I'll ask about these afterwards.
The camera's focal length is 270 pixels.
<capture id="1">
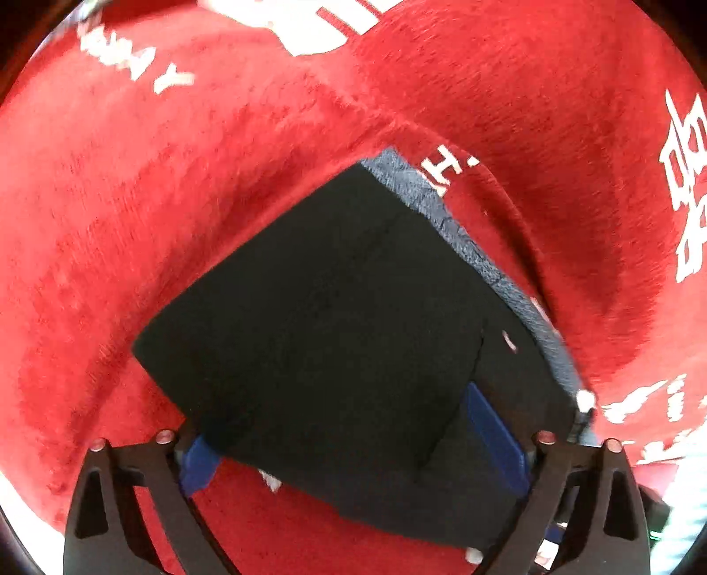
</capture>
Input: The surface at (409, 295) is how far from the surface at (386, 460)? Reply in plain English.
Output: The surface at (386, 460) and the surface at (409, 295) are 8.6 centimetres apart.
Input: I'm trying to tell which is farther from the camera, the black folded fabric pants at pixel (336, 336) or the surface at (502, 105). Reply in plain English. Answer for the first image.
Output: Between the surface at (502, 105) and the black folded fabric pants at pixel (336, 336), the one that lies farther from the camera is the surface at (502, 105).
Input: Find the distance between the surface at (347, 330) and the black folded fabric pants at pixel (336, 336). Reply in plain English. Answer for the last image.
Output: The straight-line distance between the surface at (347, 330) and the black folded fabric pants at pixel (336, 336) is 0.7 centimetres.
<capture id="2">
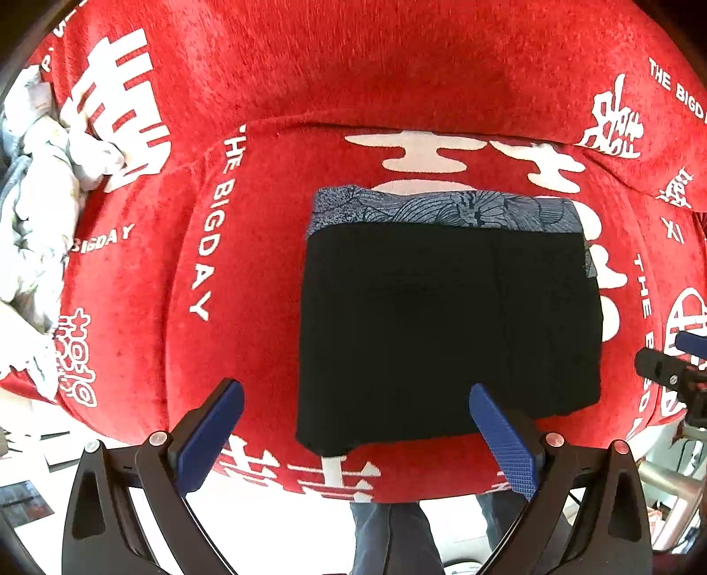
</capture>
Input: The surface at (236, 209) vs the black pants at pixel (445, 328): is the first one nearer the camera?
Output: no
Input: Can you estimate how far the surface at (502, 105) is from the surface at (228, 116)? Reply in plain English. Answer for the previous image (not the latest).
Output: The distance separating the surface at (228, 116) and the surface at (502, 105) is roughly 21.4 centimetres.
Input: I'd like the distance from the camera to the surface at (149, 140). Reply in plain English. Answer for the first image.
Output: The depth of the surface at (149, 140) is 9.3 centimetres.
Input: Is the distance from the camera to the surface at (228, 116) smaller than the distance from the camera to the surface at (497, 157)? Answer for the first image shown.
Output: yes
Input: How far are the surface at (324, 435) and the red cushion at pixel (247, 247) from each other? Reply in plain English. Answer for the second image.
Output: Measured in 3D, the distance from the surface at (324, 435) to the red cushion at pixel (247, 247) is 21.0 centimetres.
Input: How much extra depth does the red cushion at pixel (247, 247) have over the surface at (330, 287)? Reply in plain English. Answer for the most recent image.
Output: Relative to the surface at (330, 287), the red cushion at pixel (247, 247) is further back by 8.6 centimetres.
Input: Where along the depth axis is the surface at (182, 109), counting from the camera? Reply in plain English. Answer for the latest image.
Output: The depth of the surface at (182, 109) is 27.9 centimetres.
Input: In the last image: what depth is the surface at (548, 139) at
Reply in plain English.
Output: The camera is separated from the surface at (548, 139) by 26.4 centimetres.
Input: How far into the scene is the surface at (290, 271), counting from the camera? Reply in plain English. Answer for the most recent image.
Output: Along the camera's viewing axis, the surface at (290, 271) is 27.1 centimetres out.
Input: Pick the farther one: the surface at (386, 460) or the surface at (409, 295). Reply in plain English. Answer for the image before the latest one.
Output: In terms of distance to the camera, between the surface at (386, 460) and the surface at (409, 295) the larger belongs to the surface at (409, 295).
